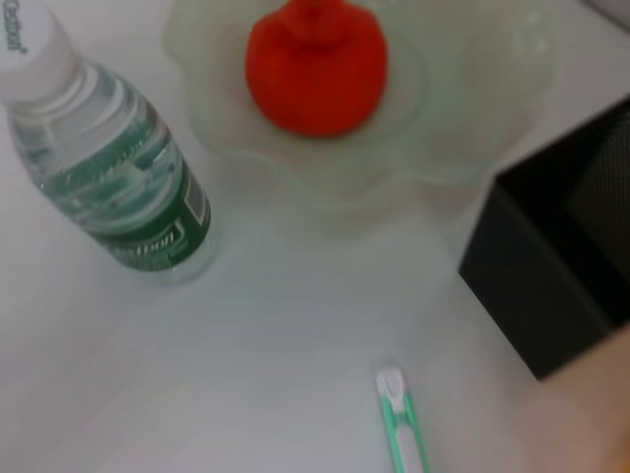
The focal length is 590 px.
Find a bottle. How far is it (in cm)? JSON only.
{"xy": [107, 196], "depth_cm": 24.7}
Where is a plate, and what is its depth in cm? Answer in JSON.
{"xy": [473, 107], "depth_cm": 36.7}
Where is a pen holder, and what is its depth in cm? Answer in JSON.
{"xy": [562, 265], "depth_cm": 21.7}
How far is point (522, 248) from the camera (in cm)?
24.1
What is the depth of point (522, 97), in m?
0.37
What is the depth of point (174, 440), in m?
0.31
